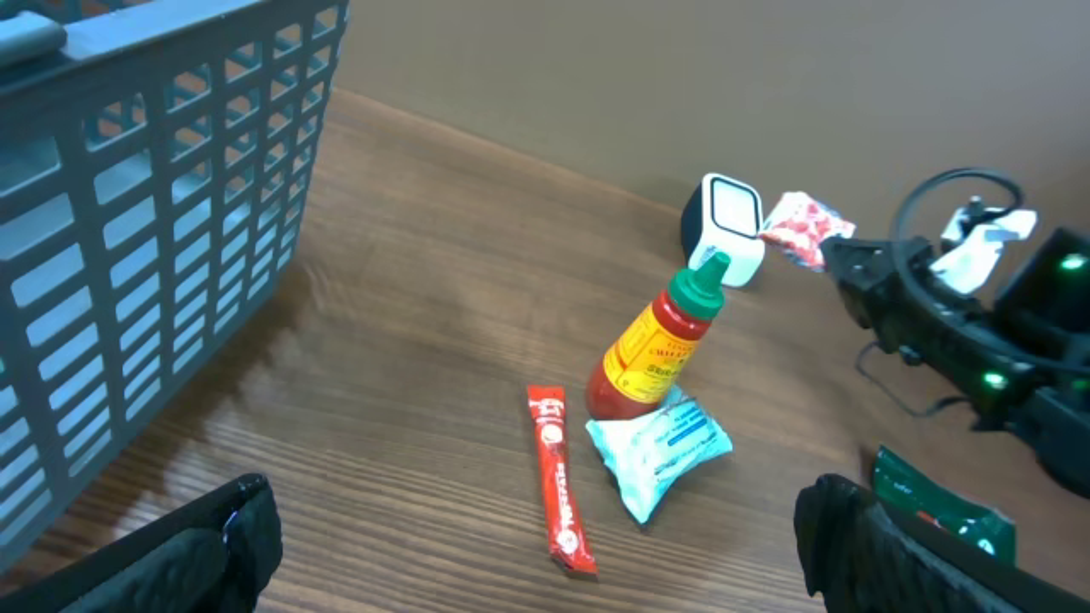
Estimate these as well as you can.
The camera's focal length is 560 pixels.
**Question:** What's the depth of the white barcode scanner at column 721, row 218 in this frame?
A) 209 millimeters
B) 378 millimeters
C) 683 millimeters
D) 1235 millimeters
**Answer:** C

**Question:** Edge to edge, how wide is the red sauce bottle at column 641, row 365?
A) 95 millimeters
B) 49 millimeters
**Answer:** B

